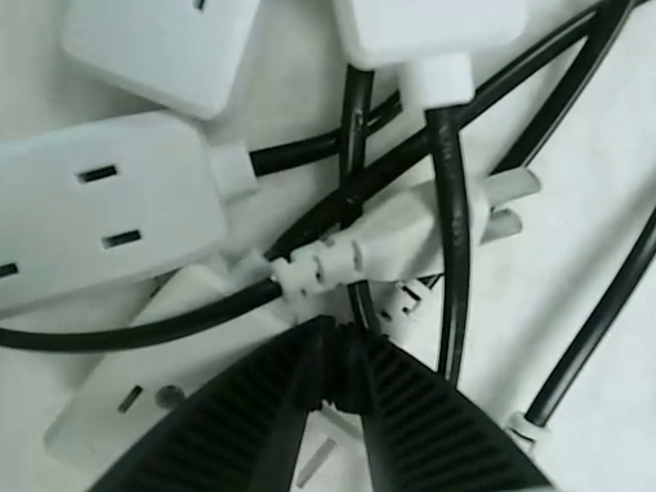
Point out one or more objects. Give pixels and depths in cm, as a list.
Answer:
- loose white plug [434,219]: 10.7 cm

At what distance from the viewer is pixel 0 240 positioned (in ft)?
0.349

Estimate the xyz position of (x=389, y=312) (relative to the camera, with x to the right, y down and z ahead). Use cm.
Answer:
(1.4, 1.5, 12.8)

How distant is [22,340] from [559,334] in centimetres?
11.0

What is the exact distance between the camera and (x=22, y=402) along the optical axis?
13.5cm

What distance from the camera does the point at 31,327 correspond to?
0.429 ft

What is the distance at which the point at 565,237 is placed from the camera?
0.123m

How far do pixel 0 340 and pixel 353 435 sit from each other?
74 mm

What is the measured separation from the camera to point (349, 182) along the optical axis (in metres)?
0.116

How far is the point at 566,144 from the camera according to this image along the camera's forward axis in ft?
0.387

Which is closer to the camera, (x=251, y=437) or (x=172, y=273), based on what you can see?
(x=251, y=437)

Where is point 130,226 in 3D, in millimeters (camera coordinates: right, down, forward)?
(-35, -3, 106)

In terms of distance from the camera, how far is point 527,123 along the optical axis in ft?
0.385

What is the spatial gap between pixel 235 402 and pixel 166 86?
0.055 meters

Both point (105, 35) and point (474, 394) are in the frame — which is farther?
point (474, 394)

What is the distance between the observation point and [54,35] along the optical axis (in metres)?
0.116

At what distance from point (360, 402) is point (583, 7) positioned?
0.293ft
